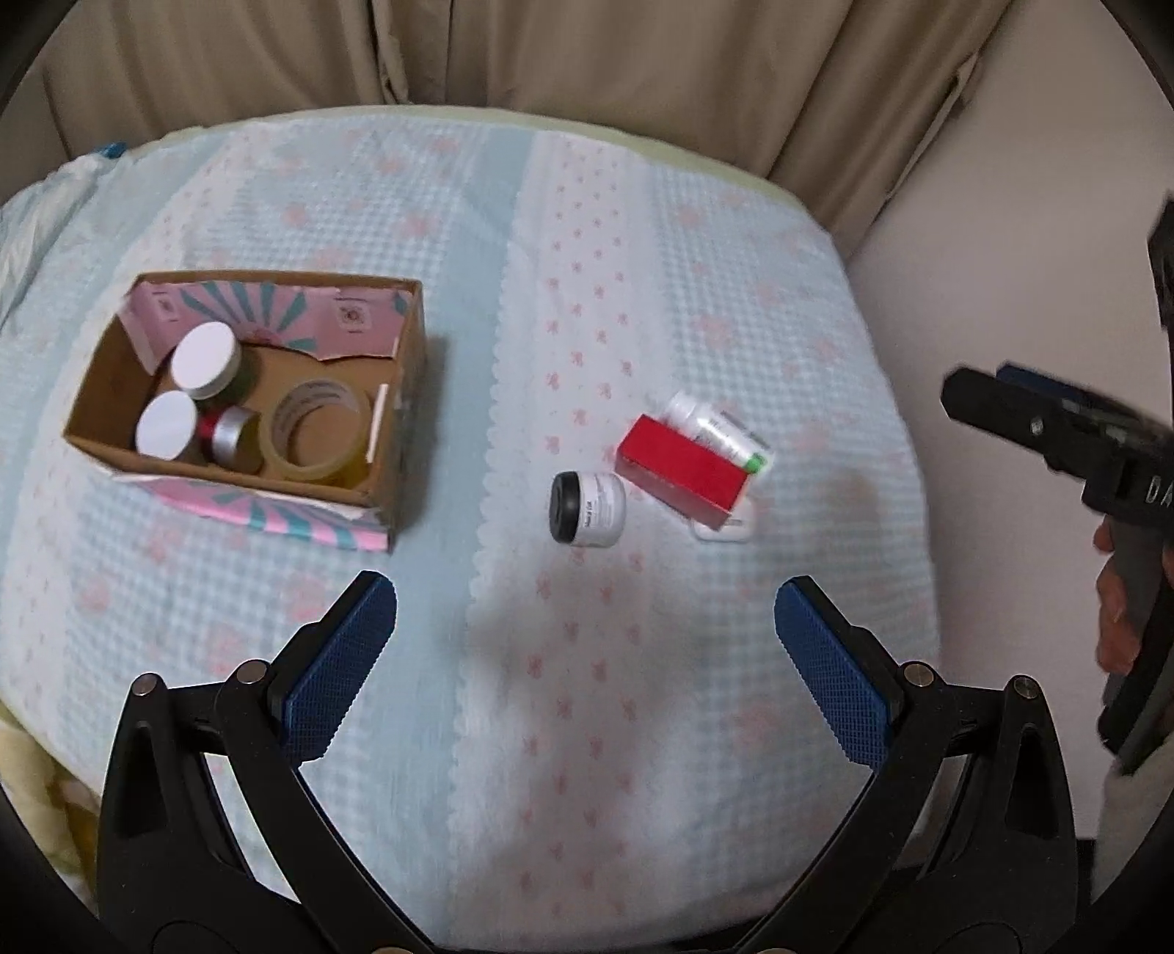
- What is the 3D position of the bottle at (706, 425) relative to the camera, given as x, y, z in cm with axes x right, y down, z forward?
= [10.1, -2.2, 37.3]
